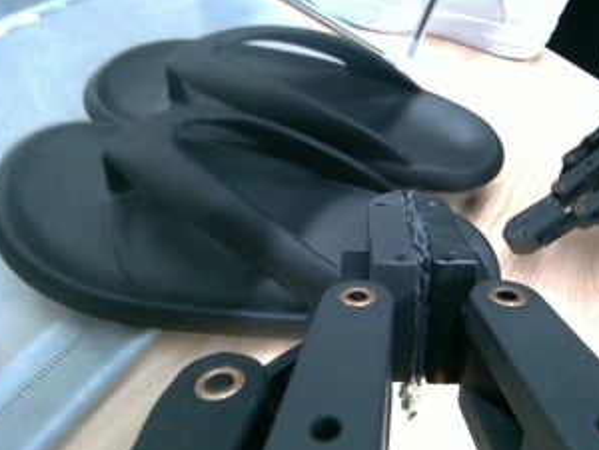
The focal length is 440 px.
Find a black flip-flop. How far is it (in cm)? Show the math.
Location: (410, 143)
Opposite edges: (117, 56), (497, 138)
Apparent size = √((497 − 117)² + (138 − 56)²) = 389 px
True size ≈ 26.7 cm
Distance = focal length × true size ÷ apparent size = 440 × 26.7 ÷ 389 = 30.2 cm
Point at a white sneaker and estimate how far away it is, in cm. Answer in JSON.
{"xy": [492, 17], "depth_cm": 42.0}
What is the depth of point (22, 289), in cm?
22.1
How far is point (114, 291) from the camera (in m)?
0.20
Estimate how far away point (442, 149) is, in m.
0.30
